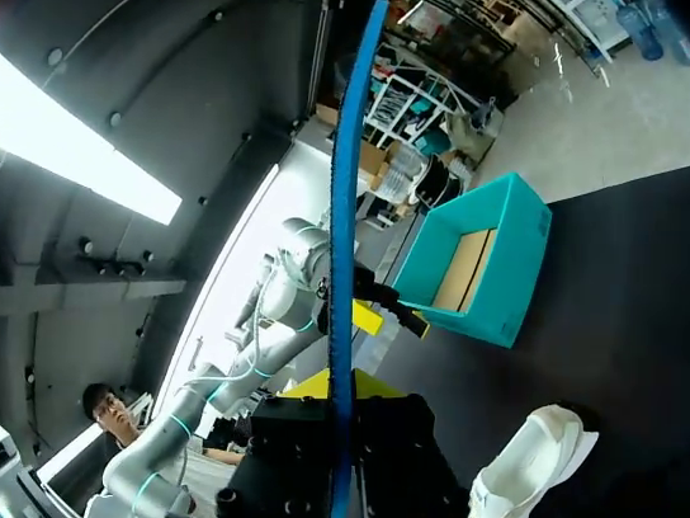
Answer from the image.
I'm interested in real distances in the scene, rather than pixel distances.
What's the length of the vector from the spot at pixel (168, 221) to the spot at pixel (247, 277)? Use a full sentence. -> The distance from the spot at pixel (168, 221) to the spot at pixel (247, 277) is 8.6 ft.
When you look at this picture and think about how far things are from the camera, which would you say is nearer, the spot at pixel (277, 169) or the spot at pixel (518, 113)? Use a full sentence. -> Measured from the camera, the closer of the spot at pixel (277, 169) and the spot at pixel (518, 113) is the spot at pixel (518, 113).
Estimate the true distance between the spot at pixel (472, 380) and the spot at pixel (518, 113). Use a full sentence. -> The spot at pixel (472, 380) and the spot at pixel (518, 113) sit about 10.1 ft from each other.
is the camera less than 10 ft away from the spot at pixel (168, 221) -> Yep.
